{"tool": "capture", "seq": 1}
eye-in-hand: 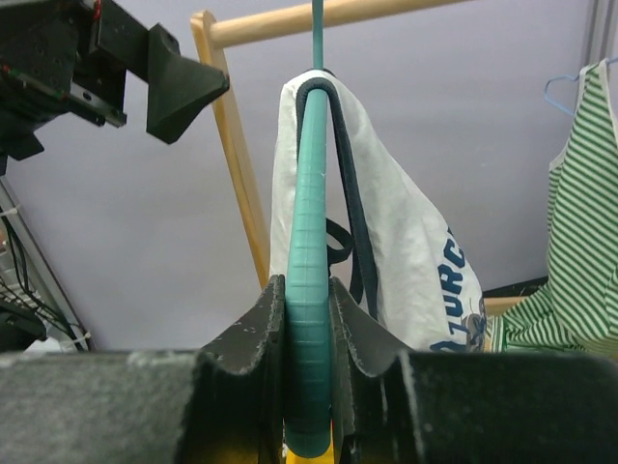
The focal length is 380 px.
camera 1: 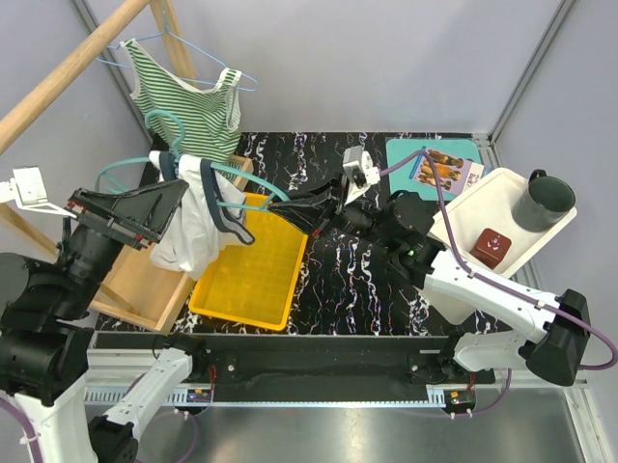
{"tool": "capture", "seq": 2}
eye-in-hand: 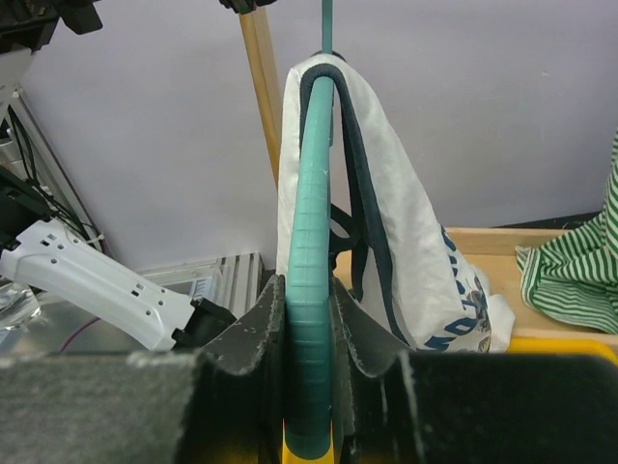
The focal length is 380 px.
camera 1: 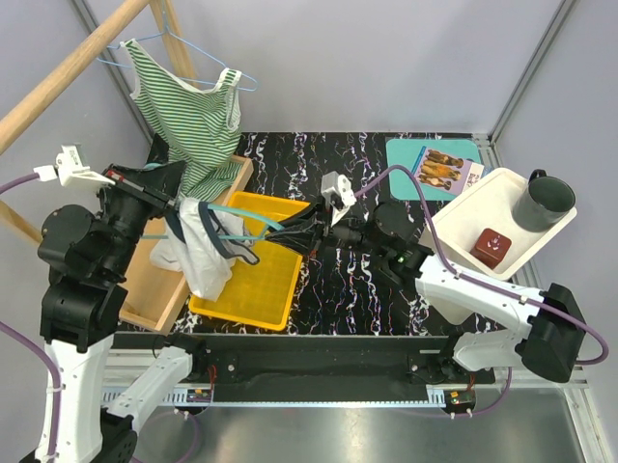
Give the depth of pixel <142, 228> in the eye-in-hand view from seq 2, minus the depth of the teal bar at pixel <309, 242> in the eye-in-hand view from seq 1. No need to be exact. 61 cm
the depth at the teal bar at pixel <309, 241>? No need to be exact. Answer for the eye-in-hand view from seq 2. 13 cm
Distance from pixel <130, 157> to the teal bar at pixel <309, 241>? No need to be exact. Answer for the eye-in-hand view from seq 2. 63 cm
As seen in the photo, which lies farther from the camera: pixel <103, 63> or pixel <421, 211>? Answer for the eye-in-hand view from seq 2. pixel <103, 63>
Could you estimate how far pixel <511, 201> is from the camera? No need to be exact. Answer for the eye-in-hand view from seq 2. 75 cm
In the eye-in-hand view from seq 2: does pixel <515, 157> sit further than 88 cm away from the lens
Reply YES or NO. NO
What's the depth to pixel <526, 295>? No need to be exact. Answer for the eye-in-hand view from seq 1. 78 cm
